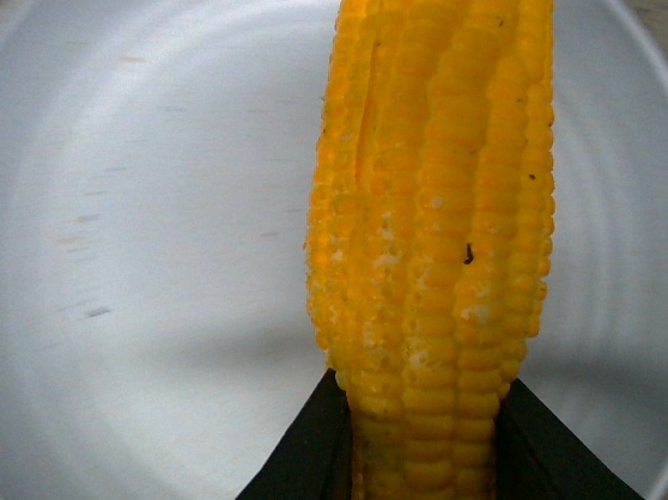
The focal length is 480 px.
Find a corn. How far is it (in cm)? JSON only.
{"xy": [431, 209], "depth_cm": 7.5}
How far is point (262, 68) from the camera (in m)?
0.150
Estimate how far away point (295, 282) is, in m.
0.149
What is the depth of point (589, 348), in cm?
13.6
